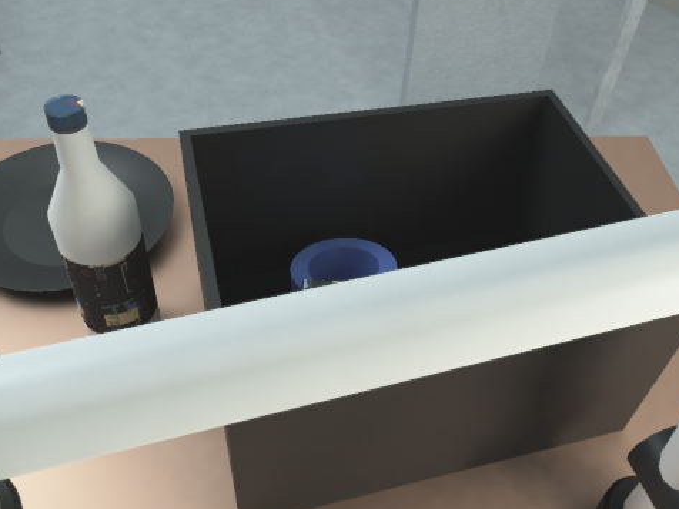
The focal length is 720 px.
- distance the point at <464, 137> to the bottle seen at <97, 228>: 38.9 centimetres.
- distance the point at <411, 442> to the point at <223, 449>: 19.7 centimetres.
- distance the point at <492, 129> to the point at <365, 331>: 54.5 centimetres.
